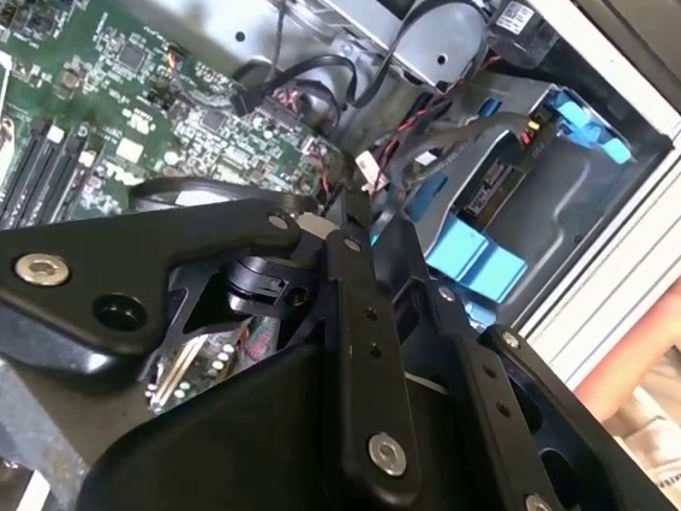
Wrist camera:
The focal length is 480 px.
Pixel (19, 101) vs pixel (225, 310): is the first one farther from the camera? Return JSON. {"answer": true}
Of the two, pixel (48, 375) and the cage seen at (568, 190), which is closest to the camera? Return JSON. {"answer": "pixel (48, 375)"}
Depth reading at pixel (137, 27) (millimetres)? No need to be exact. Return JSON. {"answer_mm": 280}
